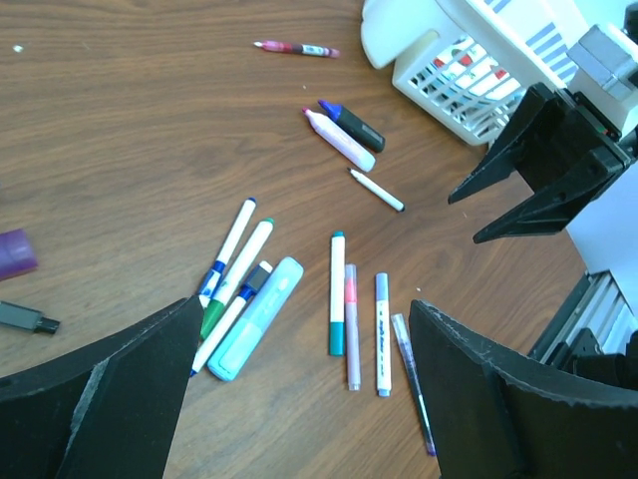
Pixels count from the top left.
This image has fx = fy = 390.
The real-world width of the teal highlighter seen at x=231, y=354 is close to 1 inch.
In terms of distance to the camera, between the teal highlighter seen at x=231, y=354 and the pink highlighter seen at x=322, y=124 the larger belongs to the pink highlighter.
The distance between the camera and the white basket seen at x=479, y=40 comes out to 17 inches.
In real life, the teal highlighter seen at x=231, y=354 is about 5 inches long.
